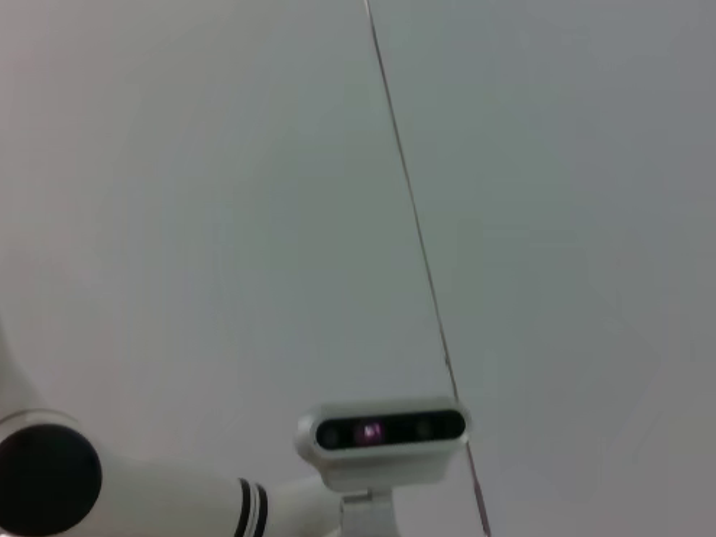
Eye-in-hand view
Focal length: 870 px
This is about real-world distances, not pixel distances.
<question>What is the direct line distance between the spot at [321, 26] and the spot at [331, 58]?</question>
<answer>0.032 metres</answer>
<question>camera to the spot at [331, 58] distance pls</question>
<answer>0.825 metres</answer>
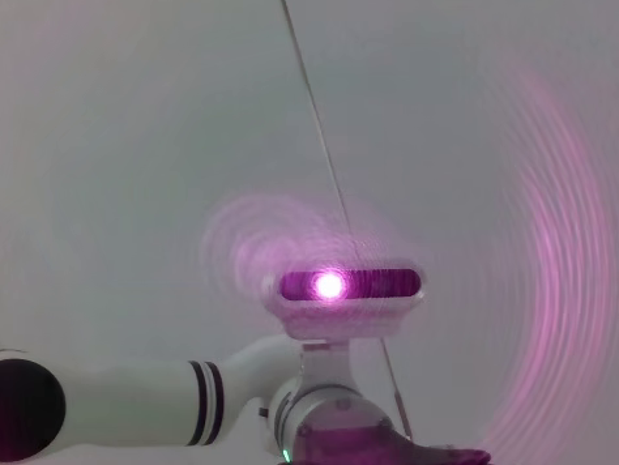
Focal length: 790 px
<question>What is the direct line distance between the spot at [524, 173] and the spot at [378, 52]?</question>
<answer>0.189 metres</answer>
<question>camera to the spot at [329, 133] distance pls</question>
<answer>0.796 metres</answer>
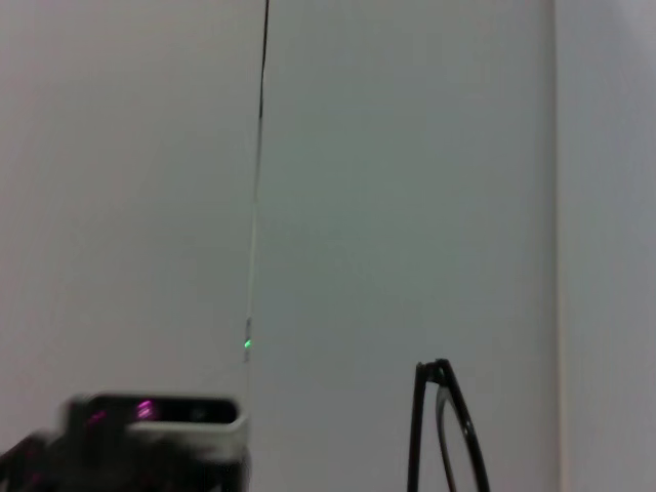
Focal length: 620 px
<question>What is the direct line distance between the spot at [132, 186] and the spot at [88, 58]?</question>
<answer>0.164 metres</answer>
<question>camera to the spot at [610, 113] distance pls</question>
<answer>0.716 metres</answer>
